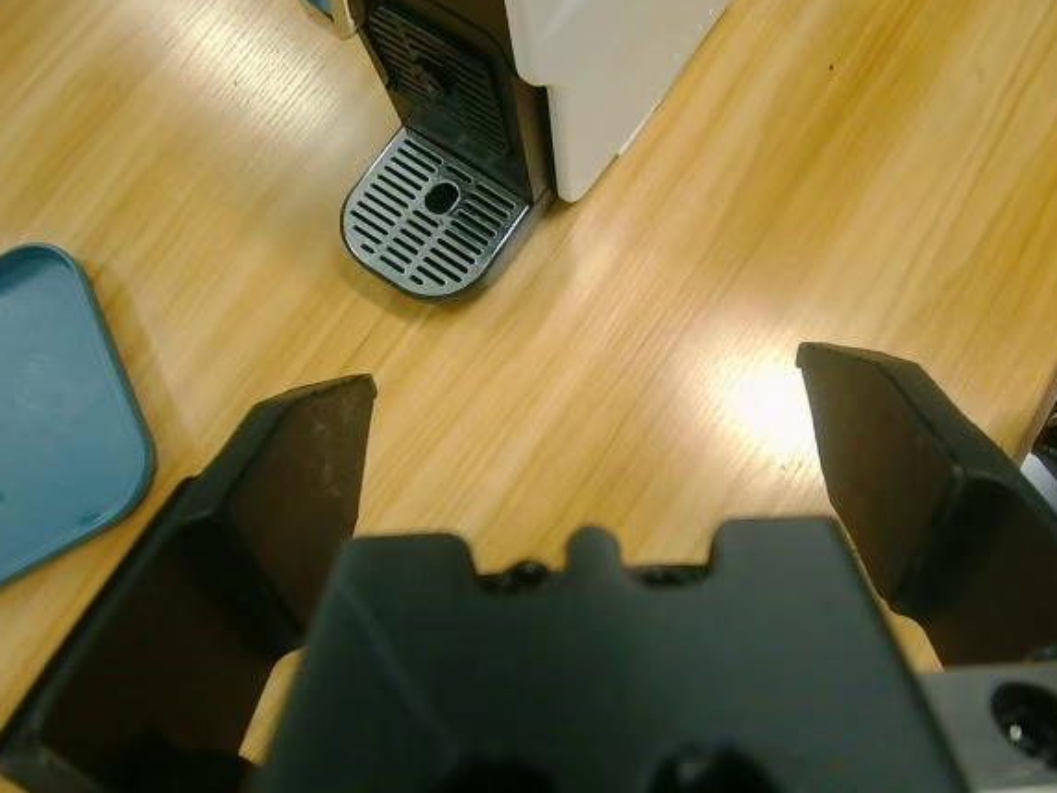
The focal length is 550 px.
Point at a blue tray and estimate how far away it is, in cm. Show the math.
Location: (69, 448)
Opposite edges: (69, 256), (69, 546)
Size in pixels = 546 − 256 = 290 px
Physical size ≈ 15.8 cm
Distance from the camera = focal length × physical size ÷ size in pixels = 550 × 15.8 ÷ 290 = 30.0 cm
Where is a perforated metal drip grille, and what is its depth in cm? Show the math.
Location: (425, 220)
Opposite edges: (362, 178), (490, 263)
Size in pixels = √((490 − 362)² + (263 − 178)²) = 154 px
Physical size ≈ 8.2 cm
Distance from the camera = focal length × physical size ÷ size in pixels = 550 × 8.2 ÷ 154 = 29.3 cm
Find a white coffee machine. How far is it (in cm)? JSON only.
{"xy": [525, 54], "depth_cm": 18.8}
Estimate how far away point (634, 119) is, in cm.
30.5
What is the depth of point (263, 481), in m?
0.08
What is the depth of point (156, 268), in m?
0.31
